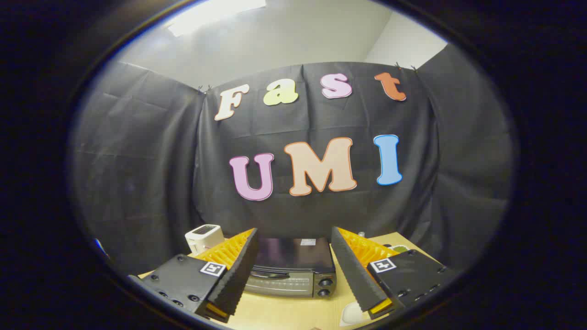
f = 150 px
How far from the camera would you say the spot at pixel <189, 248> is?

Maybe 678 millimetres.

Depth to the toaster oven @ <293, 271>, please.

About 289 millimetres.

Now find how far the spot at pixel <412, 137> is from the small white appliance @ <204, 237>.

About 1228 millimetres, straight-line.

What's the camera's distance to the small white appliance @ <204, 237>?

About 521 millimetres from the camera.

The spot at pixel <258, 105> — depth?

About 836 millimetres from the camera.

Let me know the depth of the spot at pixel <412, 137>.

Roughly 651 millimetres from the viewpoint.

The spot at pixel <382, 123> — depth?

I'd estimate 689 millimetres.

